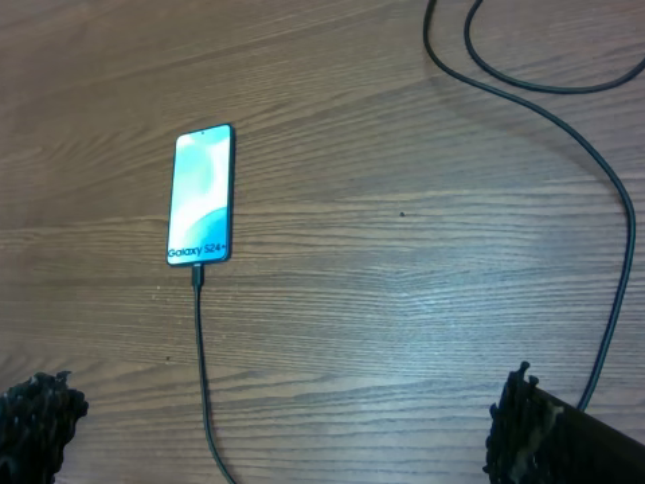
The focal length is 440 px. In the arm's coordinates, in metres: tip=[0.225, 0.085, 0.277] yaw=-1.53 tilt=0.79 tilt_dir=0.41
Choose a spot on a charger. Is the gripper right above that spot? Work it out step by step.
Charger: at (199, 338)
Going straight down, the gripper lands at: (409, 381)
Gap right in the image ≈ -0.200 m
Gap up in the image ≈ 0.039 m
Image right, in the arm's axes = (cos(yaw), sin(yaw)) = (cos(-1.53), sin(-1.53)) = (0.041, -0.999)
Image up, in the arm's axes = (-sin(yaw), cos(yaw)) = (0.999, 0.041)
Move = gap right * image right + gap up * image up = -0.200 * (0.041, -0.999) + 0.039 * (0.999, 0.041) = (0.031, 0.201) m
New position = tip + move = (0.225, 0.085) + (0.031, 0.201) = (0.256, 0.286) m
Length of the move = sqrt(0.031^2 + 0.201^2) = 0.203 m
Lined up (within 0.02 m)? 0.203 >= 0.02, so no
